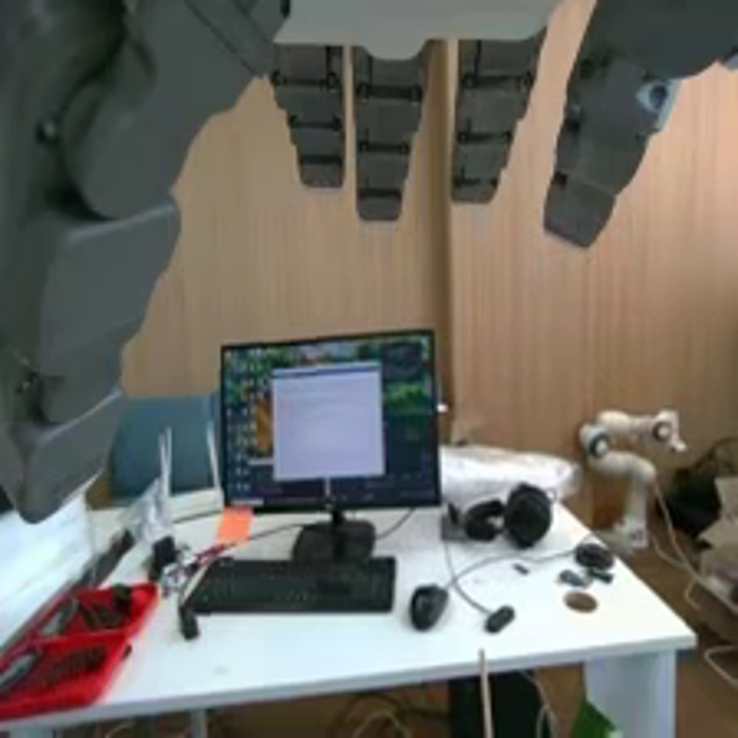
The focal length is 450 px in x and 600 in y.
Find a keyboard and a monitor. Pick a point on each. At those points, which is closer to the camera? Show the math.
Keyboard: pixel (228, 584), depth ≈ 98.7 cm
Monitor: pixel (337, 426), depth ≈ 111.1 cm
Comparison: 98.7 < 111.1
Closer to the camera: keyboard
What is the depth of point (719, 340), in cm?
281.2
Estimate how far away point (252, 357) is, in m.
1.14
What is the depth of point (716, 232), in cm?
276.2
